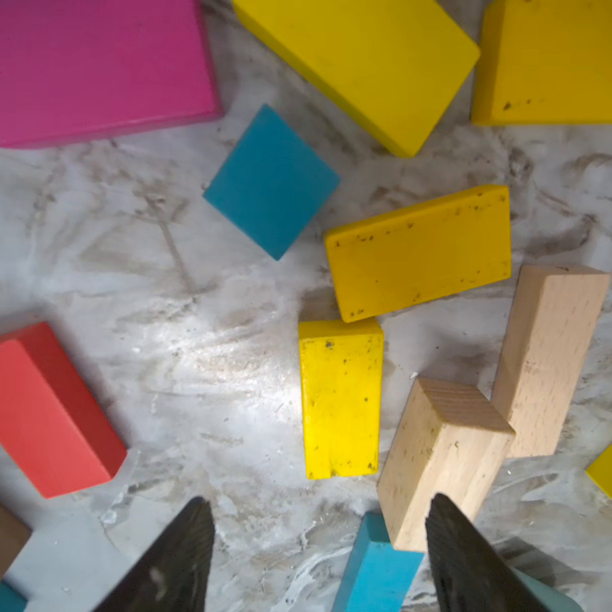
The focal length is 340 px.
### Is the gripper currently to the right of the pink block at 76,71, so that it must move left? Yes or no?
yes

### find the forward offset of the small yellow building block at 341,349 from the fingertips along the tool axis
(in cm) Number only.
4.0

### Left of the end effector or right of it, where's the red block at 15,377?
left

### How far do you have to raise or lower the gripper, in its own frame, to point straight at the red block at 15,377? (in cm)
up 2.1

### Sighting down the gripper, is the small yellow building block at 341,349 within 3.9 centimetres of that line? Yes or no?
yes

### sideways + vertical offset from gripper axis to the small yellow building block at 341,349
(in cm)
right 0.7, then up 2.5

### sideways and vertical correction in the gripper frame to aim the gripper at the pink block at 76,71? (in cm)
left 6.2, then up 10.1

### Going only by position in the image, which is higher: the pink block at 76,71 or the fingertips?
the pink block at 76,71

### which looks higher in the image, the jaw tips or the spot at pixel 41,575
the jaw tips

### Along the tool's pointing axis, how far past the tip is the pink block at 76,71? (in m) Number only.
0.041

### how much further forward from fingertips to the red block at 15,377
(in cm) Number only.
3.1

